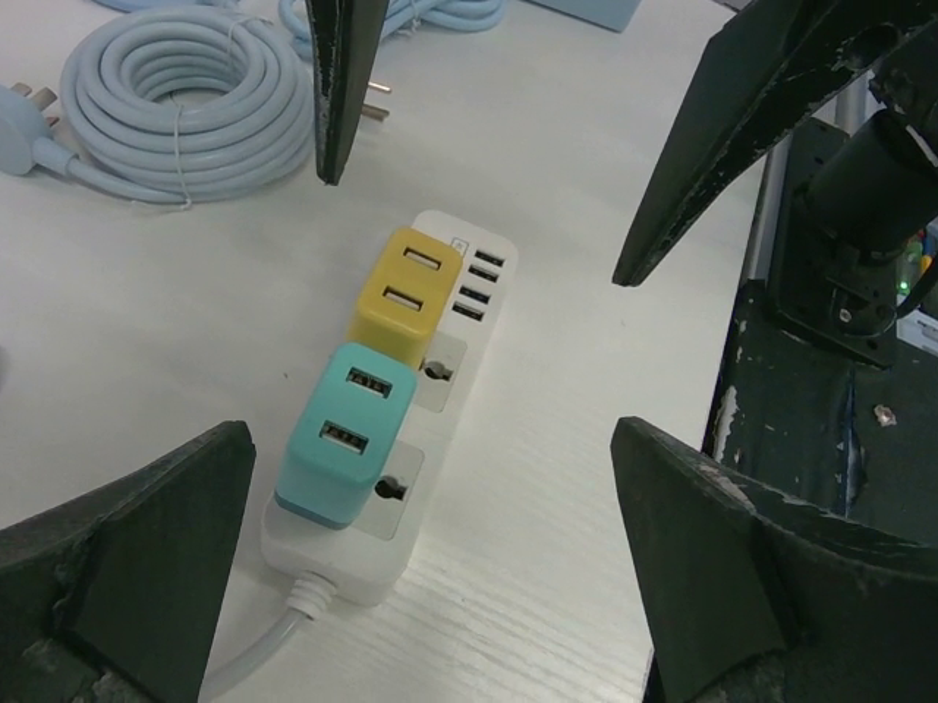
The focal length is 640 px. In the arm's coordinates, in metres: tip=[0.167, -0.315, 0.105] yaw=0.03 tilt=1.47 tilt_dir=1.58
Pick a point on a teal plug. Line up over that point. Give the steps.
Teal plug: at (346, 431)
Where the gripper would land: (396, 523)
Gap right in the image ≈ -0.020 m
Gap up in the image ≈ 0.010 m
Image right, in the arm's axes = (cos(yaw), sin(yaw)) = (cos(0.03), sin(0.03)) = (1.000, 0.030)
Image up, in the arm's axes = (-sin(yaw), cos(yaw)) = (-0.030, 1.000)
Move = gap right × image right + gap up × image up = -0.020 × (1.000, 0.030) + 0.010 × (-0.030, 1.000) = (-0.020, 0.009) m
Goal = tip + move = (0.167, -0.315) + (-0.020, 0.009) = (0.147, -0.306) m
Distance to move = √((-0.020)² + 0.009²) = 0.022 m
Already lined up (within 0.02 m)? 0.022 ≥ 0.02, so no
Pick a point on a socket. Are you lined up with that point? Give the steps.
Socket: at (455, 384)
Where the gripper would land: (396, 523)
Gap right in the image ≈ 0.020 m
Gap up in the image ≈ 0.053 m
Image right, in the arm's axes = (cos(yaw), sin(yaw)) = (cos(0.03), sin(0.03)) = (1.000, 0.030)
Image up, in the arm's axes = (-sin(yaw), cos(yaw)) = (-0.030, 1.000)
Move = gap right × image right + gap up × image up = 0.020 × (1.000, 0.030) + 0.053 × (-0.030, 1.000) = (0.018, 0.054) m
Goal = tip + move = (0.167, -0.315) + (0.018, 0.054) = (0.185, -0.261) m
Distance to move = √(0.018² + 0.054²) = 0.057 m
Lined up (within 0.02 m)? 0.057 ≥ 0.02, so no
